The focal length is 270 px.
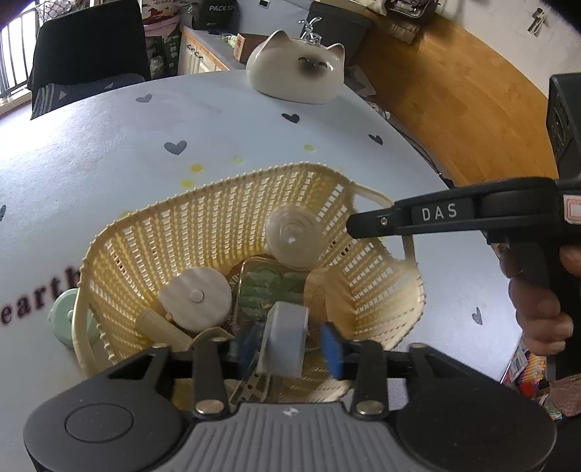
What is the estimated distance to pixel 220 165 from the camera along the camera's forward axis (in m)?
0.291

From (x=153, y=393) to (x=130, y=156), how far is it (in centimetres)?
30.0

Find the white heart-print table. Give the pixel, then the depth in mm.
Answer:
[108, 163], 249 mm

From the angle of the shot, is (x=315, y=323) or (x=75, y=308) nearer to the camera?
(x=75, y=308)

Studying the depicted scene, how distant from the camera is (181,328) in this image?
0.186 meters

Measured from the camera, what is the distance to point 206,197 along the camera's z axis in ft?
0.507

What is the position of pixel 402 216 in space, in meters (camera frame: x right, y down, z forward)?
(0.061, -0.026, 0.137)

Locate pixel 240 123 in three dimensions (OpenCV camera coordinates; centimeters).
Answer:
(-6.9, -19.8, 33.9)

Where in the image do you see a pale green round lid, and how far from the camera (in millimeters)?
(63, 320), 157 millimeters

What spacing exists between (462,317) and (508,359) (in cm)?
13.0

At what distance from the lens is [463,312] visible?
298mm

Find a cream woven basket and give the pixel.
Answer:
(203, 225)

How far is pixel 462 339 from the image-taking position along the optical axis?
277mm

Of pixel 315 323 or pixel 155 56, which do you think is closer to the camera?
pixel 315 323

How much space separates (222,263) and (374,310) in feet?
0.417

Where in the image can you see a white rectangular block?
(285, 337)

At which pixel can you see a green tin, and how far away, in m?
(268, 286), 0.219 m

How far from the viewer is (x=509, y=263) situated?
114mm

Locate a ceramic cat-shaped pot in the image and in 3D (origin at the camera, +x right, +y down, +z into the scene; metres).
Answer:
(296, 82), at (0.011, -0.297, 0.370)

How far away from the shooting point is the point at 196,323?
0.185m

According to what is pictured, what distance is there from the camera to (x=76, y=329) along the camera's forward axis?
0.087 metres

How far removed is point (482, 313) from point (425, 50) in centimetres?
102.9

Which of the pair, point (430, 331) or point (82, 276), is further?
point (430, 331)
